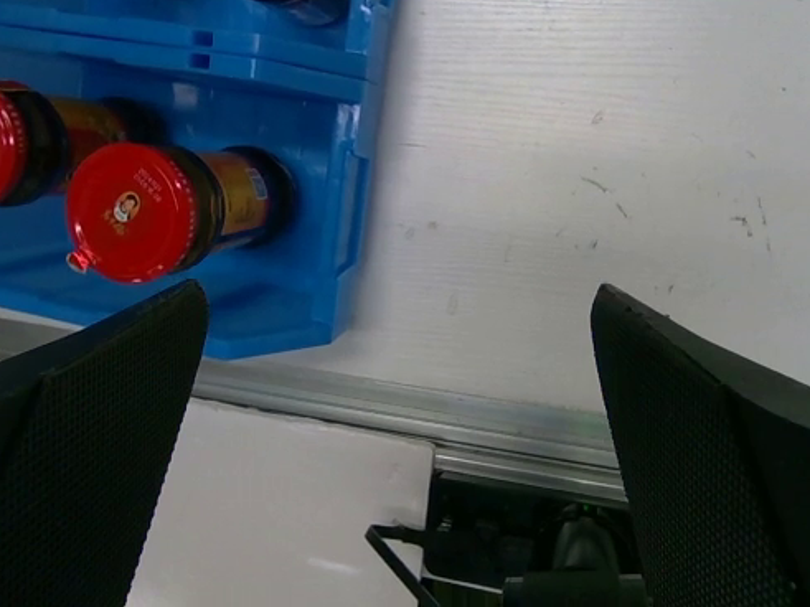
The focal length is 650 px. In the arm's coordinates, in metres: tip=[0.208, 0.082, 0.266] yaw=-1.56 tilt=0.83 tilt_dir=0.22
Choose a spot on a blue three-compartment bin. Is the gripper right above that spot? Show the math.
Blue three-compartment bin: pixel (18, 10)
Spot straight below the gripper: (507, 217)
Error right in the picture ≈ -0.242 m
Error up in the picture ≈ 0.110 m
Picture right, in the arm's axes = (cos(yaw), sin(yaw)) = (cos(-1.56), sin(-1.56)) = (0.011, -1.000)
Picture up, in the arm's axes = (-sin(yaw), cos(yaw)) = (1.000, 0.011)
Move = error right * picture right + error up * picture up = -0.242 * (0.011, -1.000) + 0.110 * (1.000, 0.011) = (0.107, 0.243) m
New position = tip + move = (0.208, 0.082) + (0.107, 0.243) = (0.315, 0.325) m
Distance to move = sqrt(0.107^2 + 0.243^2) = 0.266 m
Lined up (within 0.02 m)? 0.266 >= 0.02, so no
